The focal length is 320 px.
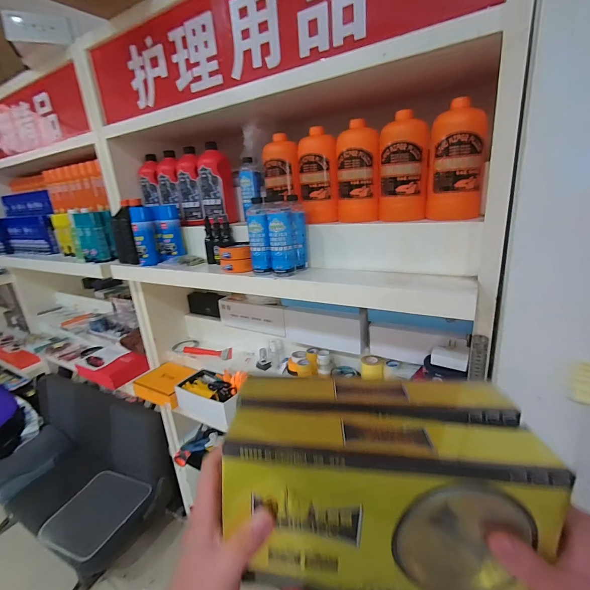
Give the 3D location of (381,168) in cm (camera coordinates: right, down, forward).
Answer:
(21.5, -31.4, 78.8)

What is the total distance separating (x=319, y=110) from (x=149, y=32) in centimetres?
54.1

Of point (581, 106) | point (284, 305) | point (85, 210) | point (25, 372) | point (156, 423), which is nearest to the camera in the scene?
point (581, 106)

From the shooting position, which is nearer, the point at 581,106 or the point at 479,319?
the point at 581,106

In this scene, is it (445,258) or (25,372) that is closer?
(445,258)

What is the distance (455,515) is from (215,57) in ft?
3.48

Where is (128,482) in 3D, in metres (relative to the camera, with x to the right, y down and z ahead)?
(-0.921, 1.035, 1.757)

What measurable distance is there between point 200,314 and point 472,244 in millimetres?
1201

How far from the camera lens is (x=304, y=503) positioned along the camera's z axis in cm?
25.8

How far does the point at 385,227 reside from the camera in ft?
2.63

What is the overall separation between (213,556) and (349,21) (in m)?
0.91

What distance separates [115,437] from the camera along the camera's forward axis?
1890 millimetres

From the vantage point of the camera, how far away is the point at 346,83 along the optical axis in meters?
0.86

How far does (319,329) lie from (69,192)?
4.405 feet

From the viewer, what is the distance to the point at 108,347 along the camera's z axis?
5.304ft

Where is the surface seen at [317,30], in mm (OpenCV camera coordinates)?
(50, -580, 698)

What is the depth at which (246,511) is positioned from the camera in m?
0.26

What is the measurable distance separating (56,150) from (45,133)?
0.221 ft

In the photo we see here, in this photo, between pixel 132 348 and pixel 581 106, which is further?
pixel 132 348

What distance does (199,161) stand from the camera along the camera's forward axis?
1083 mm

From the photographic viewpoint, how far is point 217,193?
106.9 centimetres

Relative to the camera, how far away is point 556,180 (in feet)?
1.71

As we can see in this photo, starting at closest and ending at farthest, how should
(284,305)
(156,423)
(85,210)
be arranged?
(284,305) < (85,210) < (156,423)
